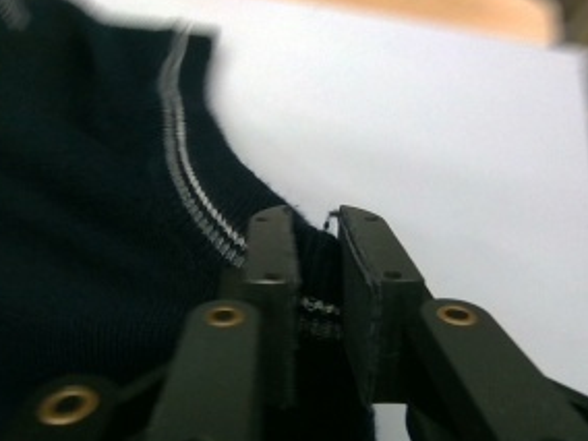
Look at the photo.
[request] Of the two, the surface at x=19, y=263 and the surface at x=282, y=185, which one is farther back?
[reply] surface at x=282, y=185
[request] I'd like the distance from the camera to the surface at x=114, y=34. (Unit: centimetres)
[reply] 20.3
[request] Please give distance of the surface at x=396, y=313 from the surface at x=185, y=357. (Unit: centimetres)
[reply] 3.6
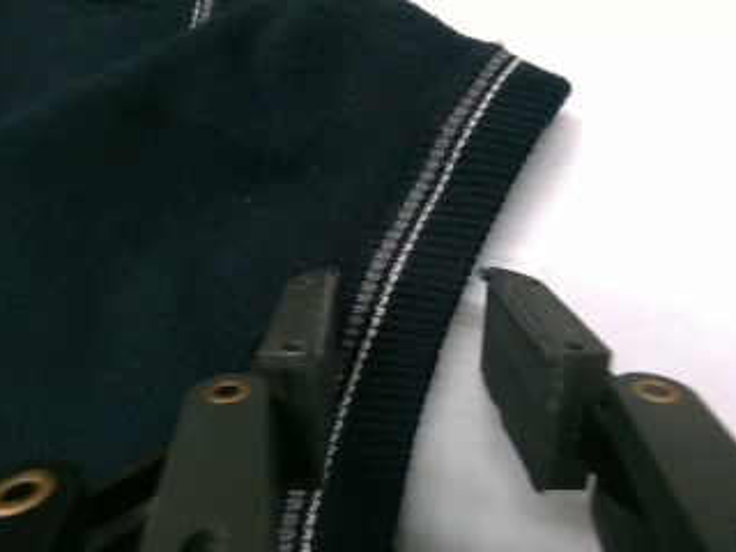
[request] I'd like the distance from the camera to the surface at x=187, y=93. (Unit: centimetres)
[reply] 13.5
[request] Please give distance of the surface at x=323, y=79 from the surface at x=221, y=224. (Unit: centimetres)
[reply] 4.8
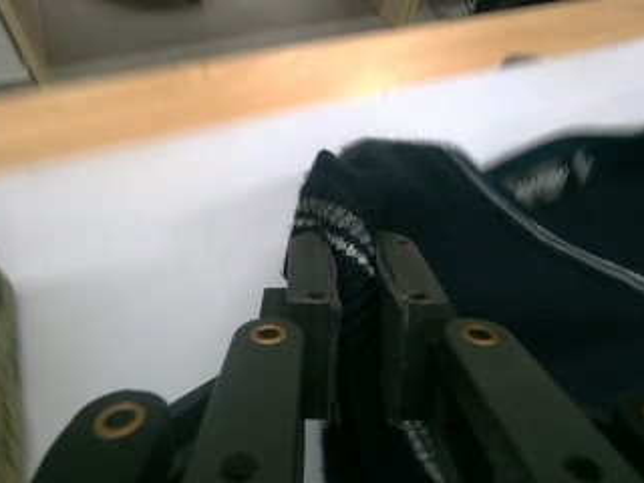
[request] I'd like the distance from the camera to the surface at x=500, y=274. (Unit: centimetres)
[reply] 17.4
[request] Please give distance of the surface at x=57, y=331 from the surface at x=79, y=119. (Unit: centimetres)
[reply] 15.7
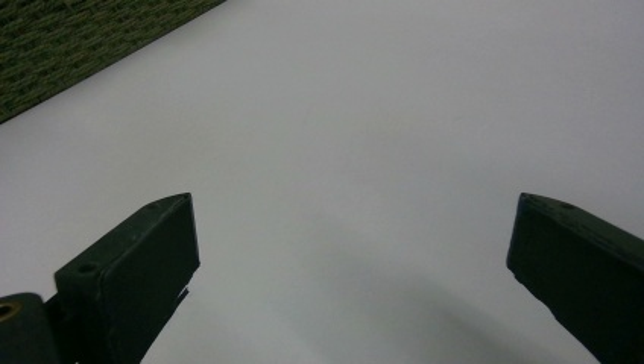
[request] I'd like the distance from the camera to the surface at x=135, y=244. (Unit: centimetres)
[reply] 6.4
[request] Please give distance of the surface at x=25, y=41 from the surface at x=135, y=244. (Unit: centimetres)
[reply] 40.9
